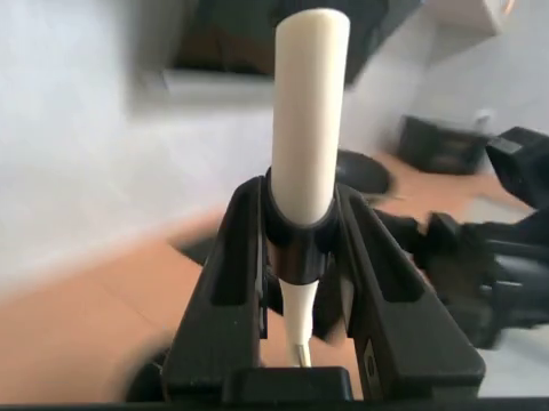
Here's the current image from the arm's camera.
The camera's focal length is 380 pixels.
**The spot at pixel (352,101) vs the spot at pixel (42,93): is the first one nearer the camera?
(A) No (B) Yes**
A

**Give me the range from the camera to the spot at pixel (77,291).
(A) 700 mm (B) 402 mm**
A

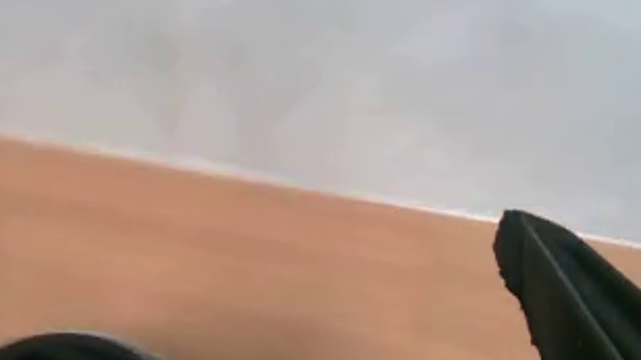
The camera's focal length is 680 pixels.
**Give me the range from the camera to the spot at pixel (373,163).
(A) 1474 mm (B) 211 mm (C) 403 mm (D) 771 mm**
D

